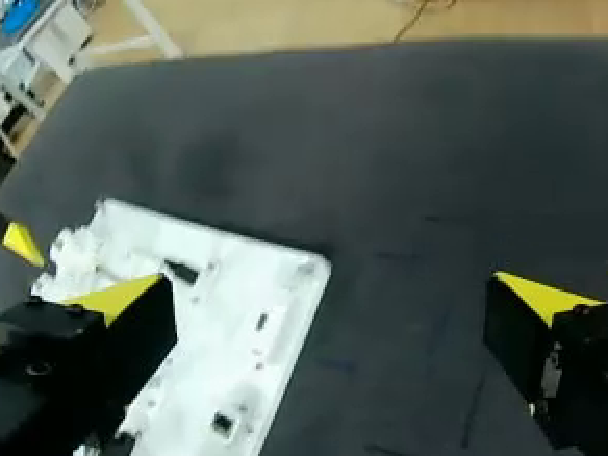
> closest to cam between pixel (x=269, y=113) and the board at (x=225, y=373)?
board at (x=225, y=373)
> Depth reading at pixel (x=15, y=234) in centimetres?
32.1
> Which of these is closer to the viewer: pixel (x=569, y=277) or pixel (x=423, y=188)?
pixel (x=569, y=277)
> which one is more distant pixel (x=71, y=140) or pixel (x=400, y=277)
pixel (x=71, y=140)
> Where along the depth axis is pixel (x=592, y=1), counting from the camera in centimetres?
103.8
> What distance separates the board at (x=225, y=373) from pixel (x=423, y=188) in centimetres?
19.2
> Tell me the distance between pixel (x=592, y=1) and pixel (x=269, y=113). Use centimetres.
127.2
